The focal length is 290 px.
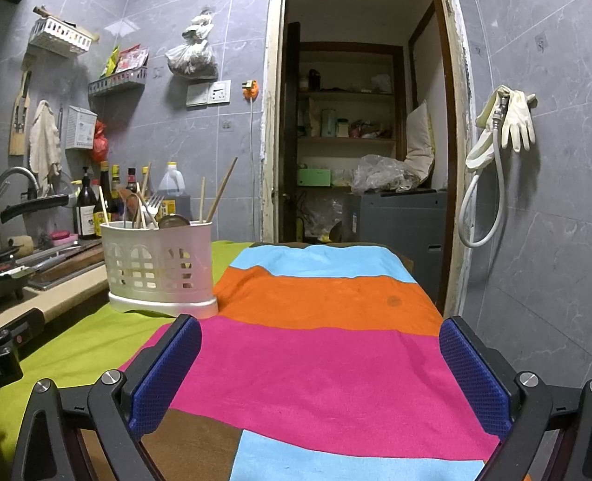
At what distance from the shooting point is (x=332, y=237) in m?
1.947

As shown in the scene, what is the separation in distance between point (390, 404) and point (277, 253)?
0.450 metres

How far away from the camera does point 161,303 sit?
0.356 meters

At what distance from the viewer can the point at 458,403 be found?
0.582ft

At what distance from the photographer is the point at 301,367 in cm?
25.5

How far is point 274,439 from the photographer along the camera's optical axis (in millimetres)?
163

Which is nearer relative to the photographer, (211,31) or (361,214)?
(211,31)

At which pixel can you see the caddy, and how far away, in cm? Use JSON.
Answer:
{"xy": [160, 265], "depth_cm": 34.8}

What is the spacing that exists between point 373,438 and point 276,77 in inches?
40.38

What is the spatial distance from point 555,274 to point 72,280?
114.7 cm

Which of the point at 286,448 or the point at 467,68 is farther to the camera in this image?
the point at 467,68

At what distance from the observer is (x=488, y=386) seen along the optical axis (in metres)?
0.062

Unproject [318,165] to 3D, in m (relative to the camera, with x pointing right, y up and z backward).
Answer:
(0.172, 0.588, -2.199)

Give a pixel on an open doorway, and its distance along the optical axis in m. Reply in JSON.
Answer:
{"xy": [357, 119], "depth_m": 2.082}

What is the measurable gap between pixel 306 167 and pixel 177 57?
1.494 metres

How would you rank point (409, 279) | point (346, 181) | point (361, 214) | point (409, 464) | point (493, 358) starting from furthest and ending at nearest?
point (346, 181) → point (361, 214) → point (409, 279) → point (409, 464) → point (493, 358)

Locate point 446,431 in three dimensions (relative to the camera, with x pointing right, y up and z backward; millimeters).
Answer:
(105, -140, -152)

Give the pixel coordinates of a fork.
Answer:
(151, 205)

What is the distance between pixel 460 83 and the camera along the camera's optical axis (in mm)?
816

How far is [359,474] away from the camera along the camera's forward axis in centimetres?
13.1
